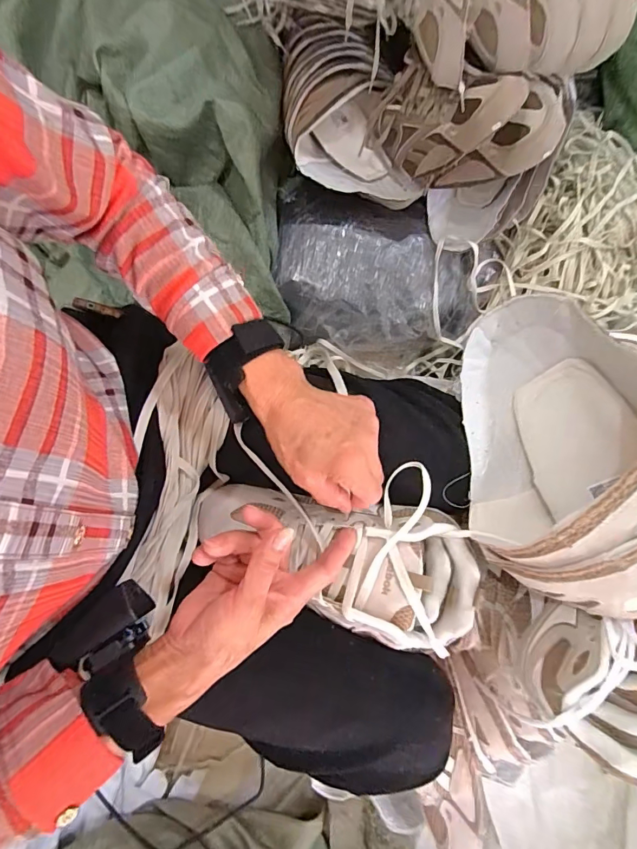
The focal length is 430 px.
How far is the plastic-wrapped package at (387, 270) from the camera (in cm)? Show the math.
Endpoints: (275, 270), (472, 270)
True size ≈ 32.9 cm
Size in pixels = 472 − 275 = 197 px
Distance from the camera = focal length × true size / size in pixels = 430 × 32.9 / 197 = 71.8 cm
